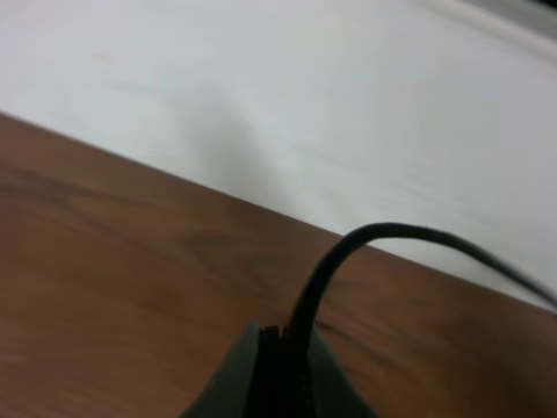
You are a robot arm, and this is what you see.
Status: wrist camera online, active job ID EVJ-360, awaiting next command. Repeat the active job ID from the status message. The active job ID is EVJ-360.
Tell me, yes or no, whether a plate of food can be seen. No, none in view.
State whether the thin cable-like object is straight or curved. Curved.
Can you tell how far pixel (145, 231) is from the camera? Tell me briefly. Pixel (145, 231) sits about 521mm away.
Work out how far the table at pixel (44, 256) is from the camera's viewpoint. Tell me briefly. Estimated at 465mm.
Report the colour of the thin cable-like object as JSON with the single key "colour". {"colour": "black"}
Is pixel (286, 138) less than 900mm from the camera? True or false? true
